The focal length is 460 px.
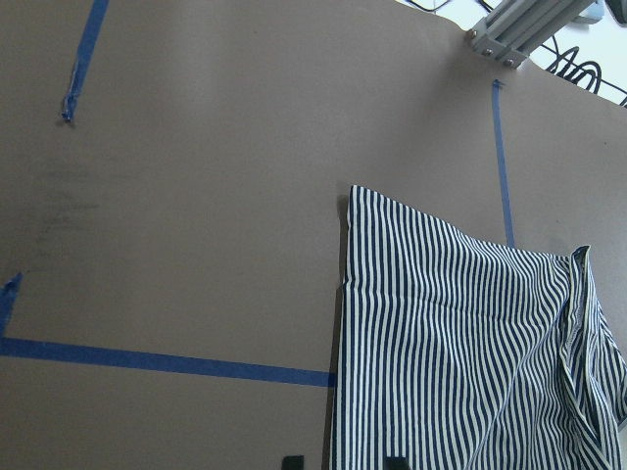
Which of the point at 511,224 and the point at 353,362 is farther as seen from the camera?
the point at 511,224

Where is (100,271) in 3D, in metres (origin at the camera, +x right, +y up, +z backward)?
(-0.134, -0.021, -0.287)

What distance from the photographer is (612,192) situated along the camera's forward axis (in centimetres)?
55.2

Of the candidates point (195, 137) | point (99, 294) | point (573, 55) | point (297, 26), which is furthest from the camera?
point (573, 55)

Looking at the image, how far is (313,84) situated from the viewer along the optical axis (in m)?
0.41

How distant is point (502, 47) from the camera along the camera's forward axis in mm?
510

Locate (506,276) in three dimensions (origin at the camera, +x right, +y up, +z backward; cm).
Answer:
(17.4, -3.5, -41.0)

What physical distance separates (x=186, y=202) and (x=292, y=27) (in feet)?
0.68

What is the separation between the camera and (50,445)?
248 mm

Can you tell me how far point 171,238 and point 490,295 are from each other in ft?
0.91

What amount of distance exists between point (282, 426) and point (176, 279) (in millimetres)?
120

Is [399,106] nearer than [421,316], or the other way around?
[421,316]

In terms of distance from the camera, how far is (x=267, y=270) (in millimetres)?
334

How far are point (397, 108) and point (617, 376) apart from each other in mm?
337

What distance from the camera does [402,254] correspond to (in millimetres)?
381

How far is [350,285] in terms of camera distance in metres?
0.35

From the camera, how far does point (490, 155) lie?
0.48 metres

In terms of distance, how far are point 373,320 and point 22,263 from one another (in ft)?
0.79

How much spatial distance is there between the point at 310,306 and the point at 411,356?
0.09 metres

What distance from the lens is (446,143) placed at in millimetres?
457

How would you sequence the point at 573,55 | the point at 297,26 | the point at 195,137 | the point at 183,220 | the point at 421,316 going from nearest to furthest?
1. the point at 183,220
2. the point at 195,137
3. the point at 421,316
4. the point at 297,26
5. the point at 573,55

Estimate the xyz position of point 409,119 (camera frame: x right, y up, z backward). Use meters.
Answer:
(0.093, 0.115, -0.446)

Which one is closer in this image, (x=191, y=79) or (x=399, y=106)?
(x=191, y=79)
